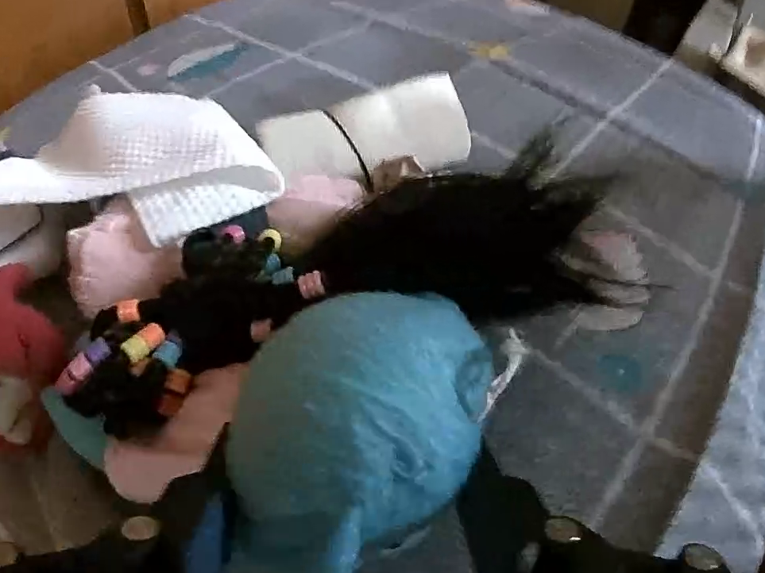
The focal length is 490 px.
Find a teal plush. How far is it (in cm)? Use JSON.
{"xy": [354, 434], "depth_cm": 8.6}
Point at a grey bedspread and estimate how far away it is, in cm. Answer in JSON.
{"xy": [651, 431], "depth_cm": 15.1}
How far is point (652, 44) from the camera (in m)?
0.752
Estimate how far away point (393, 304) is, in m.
0.106
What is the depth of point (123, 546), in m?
0.069
